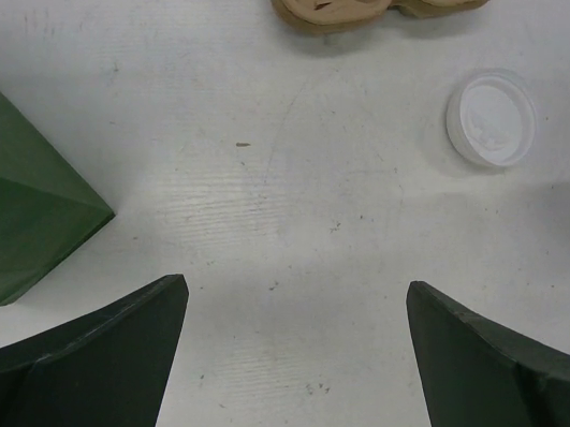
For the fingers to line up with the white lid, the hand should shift 176 mm to the right.
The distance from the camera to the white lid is 404 mm.
